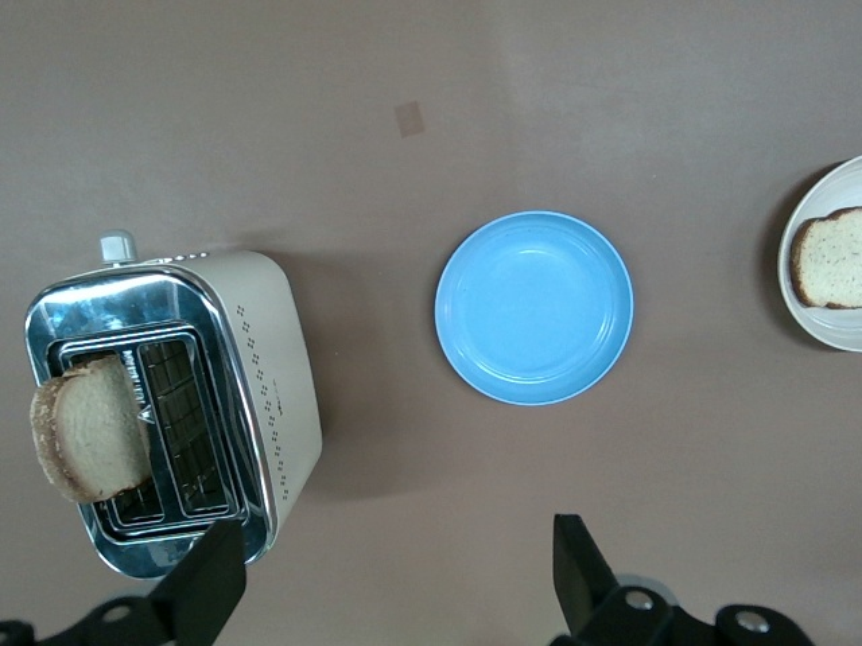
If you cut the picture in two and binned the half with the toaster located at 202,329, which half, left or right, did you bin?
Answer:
Left
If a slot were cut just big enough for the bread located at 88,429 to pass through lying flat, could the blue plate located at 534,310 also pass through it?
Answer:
No
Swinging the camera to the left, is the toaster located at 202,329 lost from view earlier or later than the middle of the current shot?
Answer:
Later
